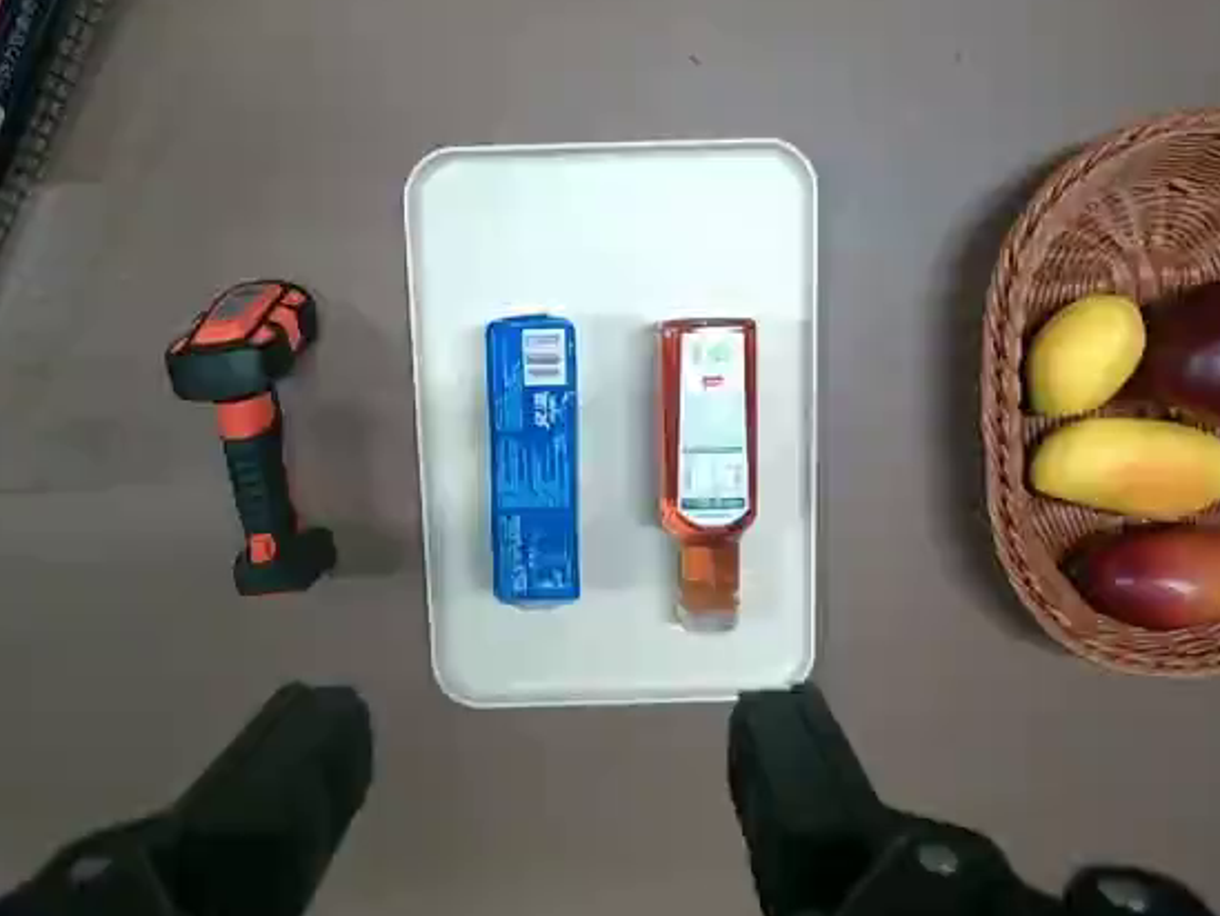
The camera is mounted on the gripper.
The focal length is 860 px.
Would a 20cm slot accommodate the white rectangular tray widthwise? (Y/N)
N
How long is the white rectangular tray in actual size, in cm?
38cm
